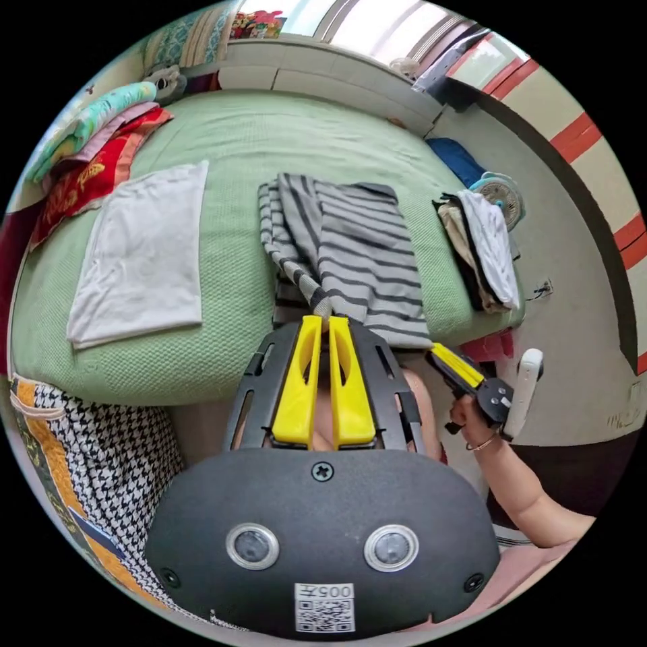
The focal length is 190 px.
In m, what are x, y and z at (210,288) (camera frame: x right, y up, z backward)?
(-0.189, 0.064, -0.274)

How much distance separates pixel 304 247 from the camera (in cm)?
32.0

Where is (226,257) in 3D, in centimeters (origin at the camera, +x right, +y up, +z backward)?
(-17.1, 12.1, -28.7)

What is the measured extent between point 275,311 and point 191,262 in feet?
0.567

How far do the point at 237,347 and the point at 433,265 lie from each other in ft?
1.653

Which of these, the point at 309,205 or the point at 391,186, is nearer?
the point at 309,205

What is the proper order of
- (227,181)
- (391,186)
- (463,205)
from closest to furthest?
1. (227,181)
2. (463,205)
3. (391,186)

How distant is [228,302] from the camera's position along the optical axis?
0.281 meters

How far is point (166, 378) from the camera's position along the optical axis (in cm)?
23.0

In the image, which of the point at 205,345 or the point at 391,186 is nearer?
the point at 205,345

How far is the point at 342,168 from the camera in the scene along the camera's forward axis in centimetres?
44.4

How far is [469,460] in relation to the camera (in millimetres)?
1000

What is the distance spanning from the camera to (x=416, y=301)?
0.378 m

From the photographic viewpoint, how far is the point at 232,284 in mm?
286

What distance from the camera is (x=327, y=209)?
0.365 meters

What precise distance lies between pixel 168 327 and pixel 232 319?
108 mm

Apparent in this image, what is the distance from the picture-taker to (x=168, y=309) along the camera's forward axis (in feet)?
0.782

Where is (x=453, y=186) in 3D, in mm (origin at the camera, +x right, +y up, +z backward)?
(755, 826, -769)

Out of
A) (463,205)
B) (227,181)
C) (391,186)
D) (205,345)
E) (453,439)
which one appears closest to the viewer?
(205,345)

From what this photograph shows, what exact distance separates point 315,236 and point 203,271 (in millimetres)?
212

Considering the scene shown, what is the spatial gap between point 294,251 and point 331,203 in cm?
16.7

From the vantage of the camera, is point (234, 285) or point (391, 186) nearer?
point (234, 285)

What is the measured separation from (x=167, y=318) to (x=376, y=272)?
0.387 metres
